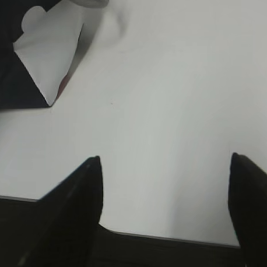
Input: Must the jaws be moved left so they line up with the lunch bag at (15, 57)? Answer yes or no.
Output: Yes
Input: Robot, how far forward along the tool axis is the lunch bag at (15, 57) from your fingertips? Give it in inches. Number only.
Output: 10.4
